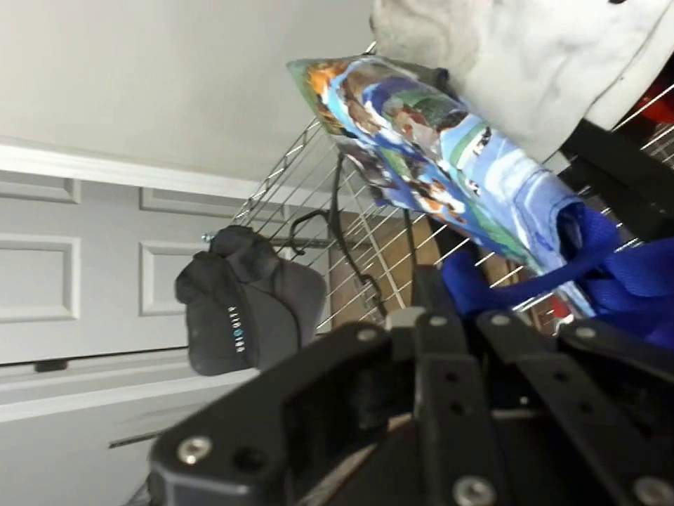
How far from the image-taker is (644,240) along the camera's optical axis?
436mm

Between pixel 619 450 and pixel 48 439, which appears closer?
pixel 619 450

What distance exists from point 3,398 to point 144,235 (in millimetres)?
592

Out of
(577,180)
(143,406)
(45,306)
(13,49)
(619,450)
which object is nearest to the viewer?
(619,450)

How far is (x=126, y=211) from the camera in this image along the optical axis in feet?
5.346

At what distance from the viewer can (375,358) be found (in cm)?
11.7

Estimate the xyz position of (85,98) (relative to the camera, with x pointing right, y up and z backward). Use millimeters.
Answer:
(-391, 240, -813)

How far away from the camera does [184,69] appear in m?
0.851

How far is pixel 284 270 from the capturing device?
775mm

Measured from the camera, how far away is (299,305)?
73.7cm

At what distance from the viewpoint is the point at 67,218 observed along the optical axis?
1503 millimetres

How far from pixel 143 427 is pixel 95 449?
0.147 meters

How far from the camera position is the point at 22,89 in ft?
2.486

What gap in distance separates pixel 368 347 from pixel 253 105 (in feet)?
3.027

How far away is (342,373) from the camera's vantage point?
0.355 feet

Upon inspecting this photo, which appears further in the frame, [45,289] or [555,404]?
[45,289]

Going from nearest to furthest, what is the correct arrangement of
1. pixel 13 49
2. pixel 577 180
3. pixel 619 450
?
pixel 619 450 → pixel 577 180 → pixel 13 49

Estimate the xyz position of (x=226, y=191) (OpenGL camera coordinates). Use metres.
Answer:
(-0.231, 0.129, -1.085)

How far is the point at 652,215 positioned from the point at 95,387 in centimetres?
145.7

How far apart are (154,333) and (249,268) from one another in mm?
1014

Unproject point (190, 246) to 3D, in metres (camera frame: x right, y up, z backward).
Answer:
(-0.501, 0.023, -1.780)

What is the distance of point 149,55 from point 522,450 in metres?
0.859

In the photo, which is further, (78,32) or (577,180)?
(78,32)
